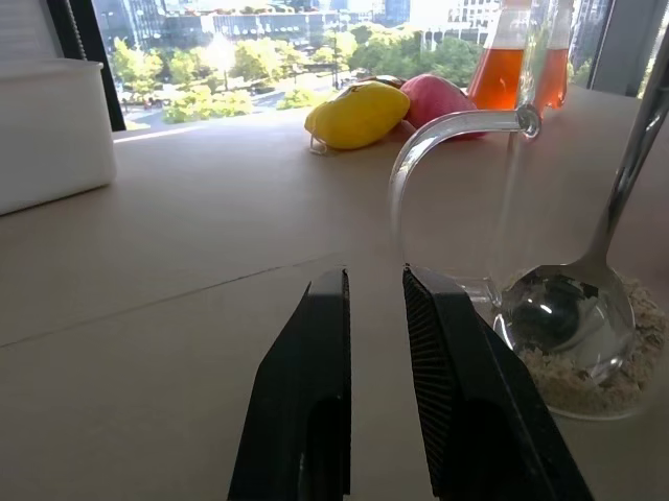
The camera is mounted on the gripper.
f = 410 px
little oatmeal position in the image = (584, 378)
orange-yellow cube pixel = not in the image
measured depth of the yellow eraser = can't see any yellow eraser
